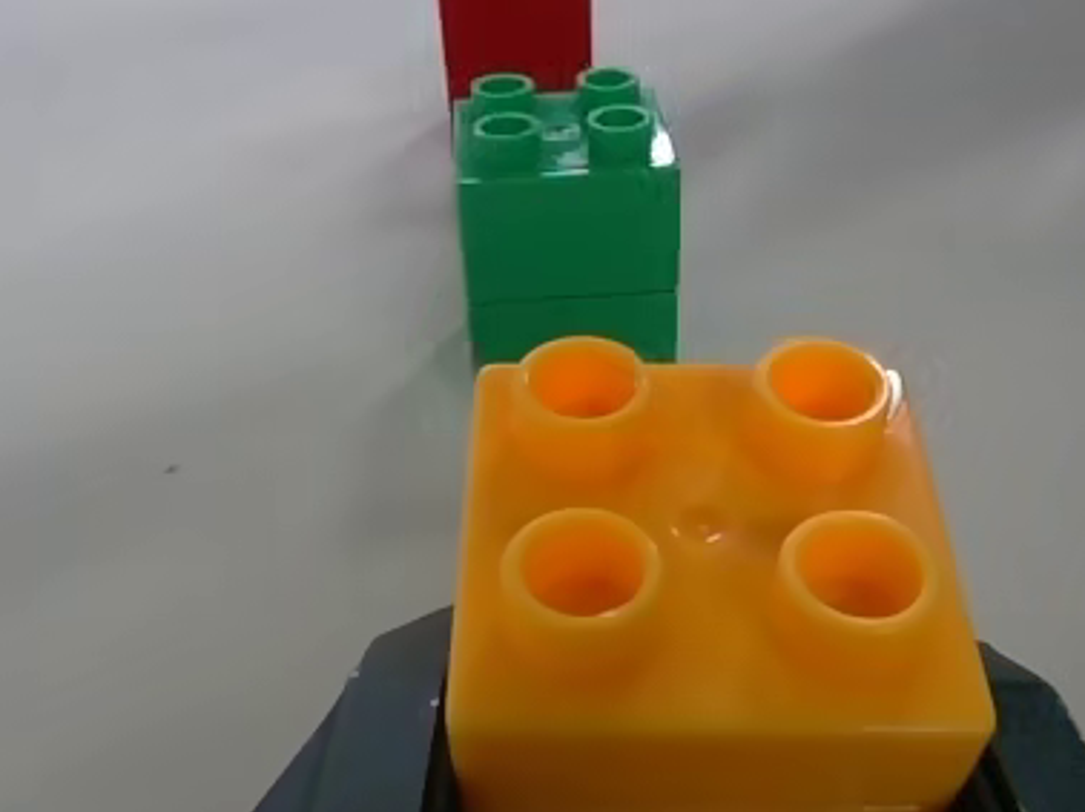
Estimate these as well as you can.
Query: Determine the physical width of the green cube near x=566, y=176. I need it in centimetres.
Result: 3.3 cm
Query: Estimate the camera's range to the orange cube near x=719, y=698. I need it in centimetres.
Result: 6.8 cm
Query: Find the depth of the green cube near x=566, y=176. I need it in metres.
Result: 0.166 m
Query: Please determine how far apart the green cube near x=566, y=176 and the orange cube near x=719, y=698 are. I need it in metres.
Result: 0.119 m
